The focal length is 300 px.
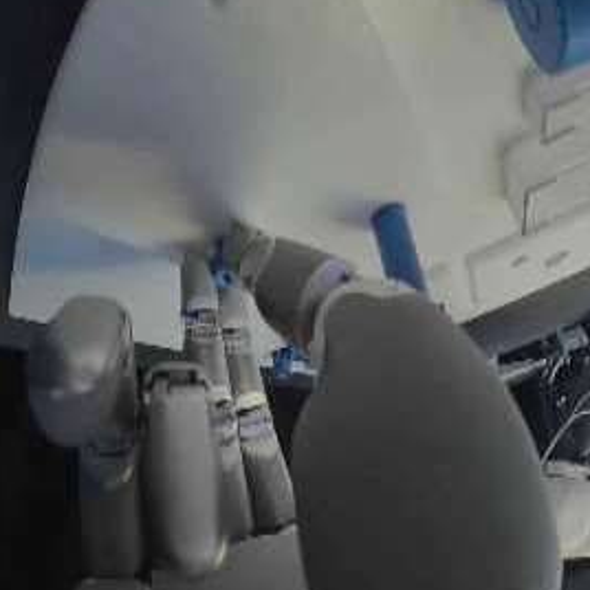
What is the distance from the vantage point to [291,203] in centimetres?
12.7

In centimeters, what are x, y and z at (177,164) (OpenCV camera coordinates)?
(-4.2, -3.9, 9.9)

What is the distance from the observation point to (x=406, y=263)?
0.115m

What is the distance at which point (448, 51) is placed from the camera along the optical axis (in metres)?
0.081

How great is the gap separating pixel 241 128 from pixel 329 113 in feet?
0.098

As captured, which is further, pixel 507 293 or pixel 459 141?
pixel 507 293

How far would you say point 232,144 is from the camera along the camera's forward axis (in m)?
0.099

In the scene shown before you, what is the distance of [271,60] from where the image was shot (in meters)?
0.080

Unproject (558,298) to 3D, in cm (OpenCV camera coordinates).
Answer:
(38.1, -1.3, 33.0)

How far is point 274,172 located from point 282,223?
1.01 inches

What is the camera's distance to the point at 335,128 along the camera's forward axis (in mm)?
102

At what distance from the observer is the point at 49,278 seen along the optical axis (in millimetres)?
123

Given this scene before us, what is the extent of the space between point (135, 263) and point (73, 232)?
0.034 meters

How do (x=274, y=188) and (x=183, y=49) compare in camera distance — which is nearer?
(x=183, y=49)

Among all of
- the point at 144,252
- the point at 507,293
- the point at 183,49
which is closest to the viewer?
the point at 183,49

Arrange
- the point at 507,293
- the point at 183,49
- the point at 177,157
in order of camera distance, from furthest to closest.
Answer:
the point at 507,293, the point at 177,157, the point at 183,49

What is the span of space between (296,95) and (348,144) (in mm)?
27

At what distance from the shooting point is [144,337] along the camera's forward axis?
208mm

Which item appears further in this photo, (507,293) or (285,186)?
(507,293)

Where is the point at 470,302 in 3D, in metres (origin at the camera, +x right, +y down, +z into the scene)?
(0.170, 0.001, 0.259)

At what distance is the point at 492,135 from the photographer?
11.0cm

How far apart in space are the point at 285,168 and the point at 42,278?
0.128 metres
